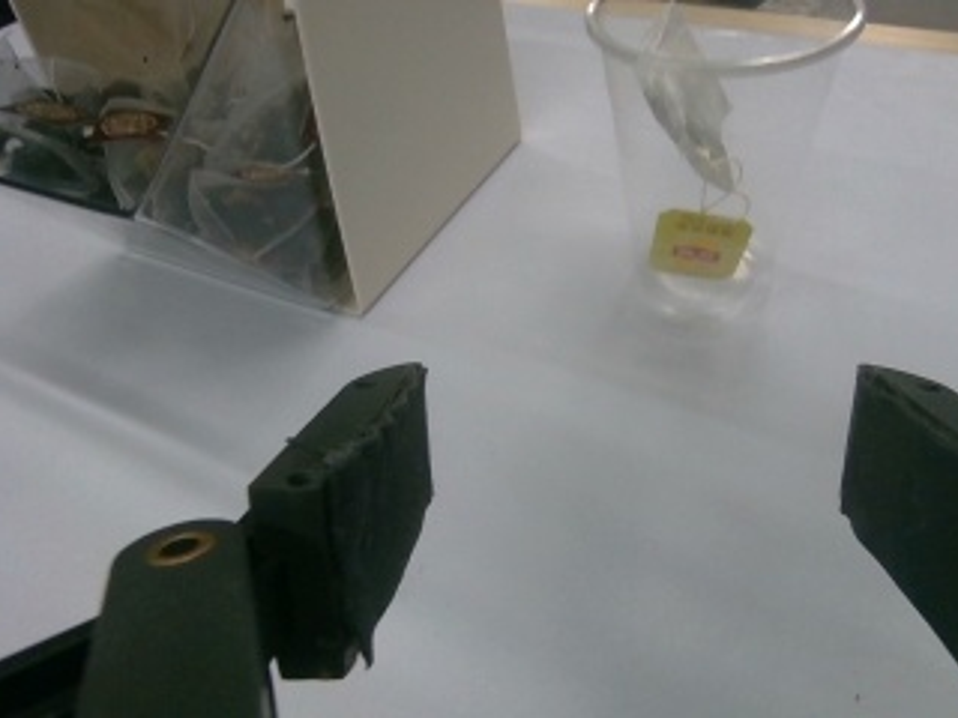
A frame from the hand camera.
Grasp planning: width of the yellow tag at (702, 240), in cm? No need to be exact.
3
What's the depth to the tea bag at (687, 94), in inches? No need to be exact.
6
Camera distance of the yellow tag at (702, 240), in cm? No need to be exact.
20
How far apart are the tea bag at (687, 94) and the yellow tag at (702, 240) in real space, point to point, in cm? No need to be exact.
5
